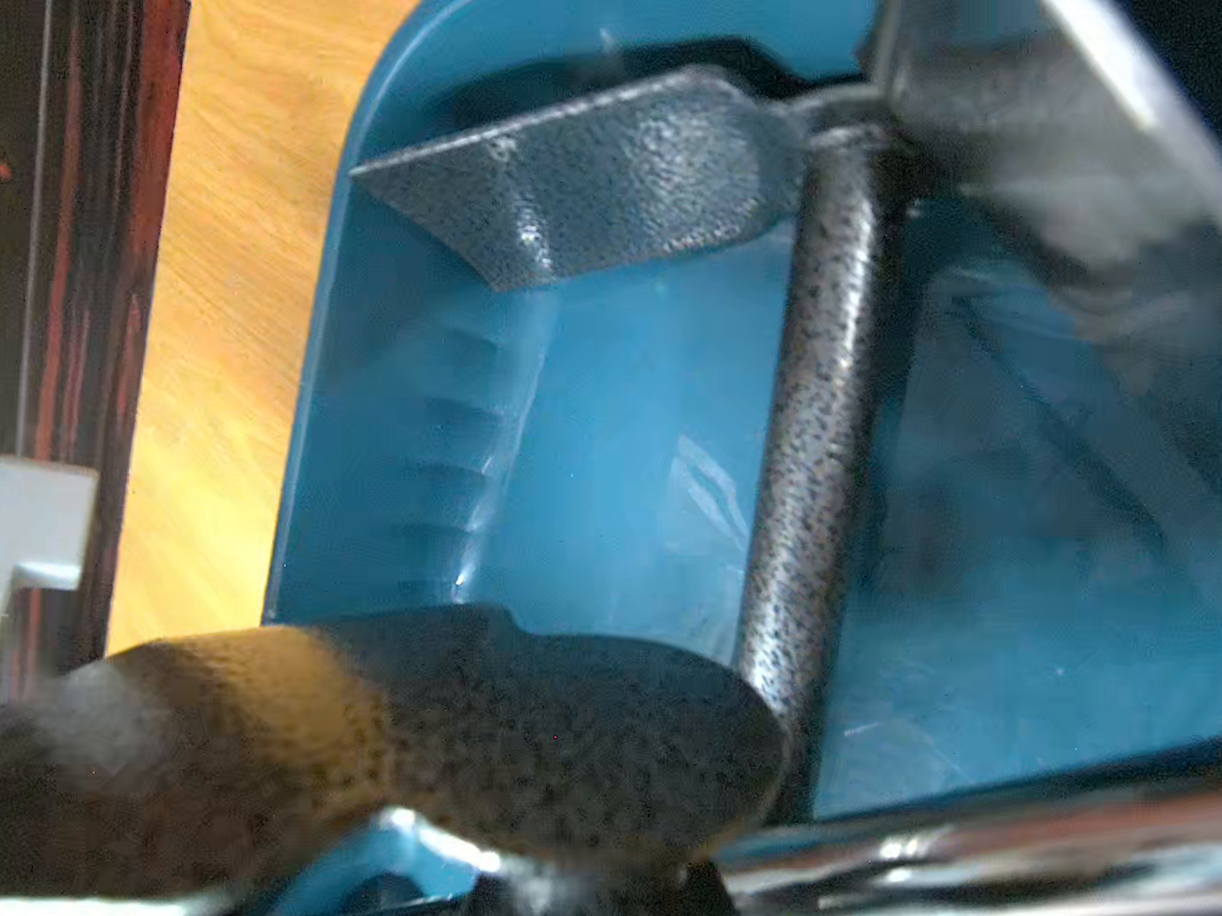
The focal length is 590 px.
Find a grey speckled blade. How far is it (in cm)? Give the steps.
Position in the image: (646, 170)
Edge pixels: (434, 234), (803, 129)
Size in the image = sqrt((803 - 434)**2 + (234 - 129)**2) = 384 px
Physical size ~ 9.4 cm
Distance from the camera = focal length * physical size / size in the image = 590 * 9.4 / 384 = 14.4 cm
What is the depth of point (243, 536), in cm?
34.0
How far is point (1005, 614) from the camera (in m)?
0.138
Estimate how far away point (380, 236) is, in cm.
15.9
